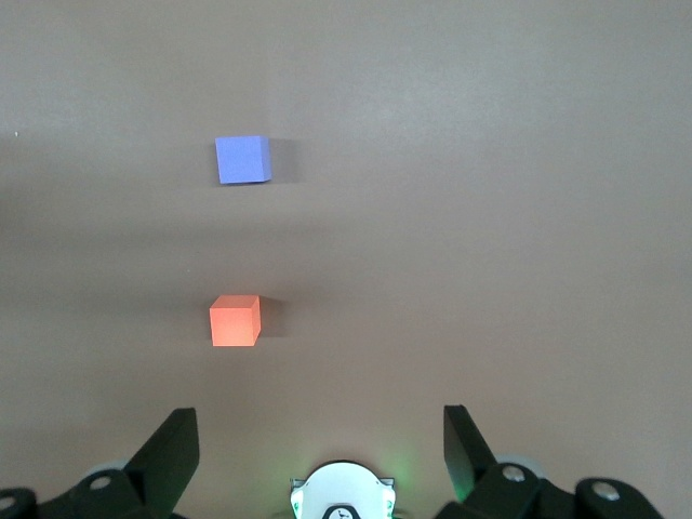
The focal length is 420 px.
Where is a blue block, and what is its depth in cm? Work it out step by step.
Pixel: (243, 159)
Edge pixels: (242, 136), (244, 182)
Apparent size = sqrt((244 - 242)**2 + (182 - 136)**2) = 46 px
Real size ~ 5.9 cm
Depth = focal length * real size / apparent size = 420 * 5.9 / 46 = 53.9 cm
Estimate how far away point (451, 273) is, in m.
0.658
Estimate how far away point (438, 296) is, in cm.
66.8
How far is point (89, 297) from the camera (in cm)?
67.3
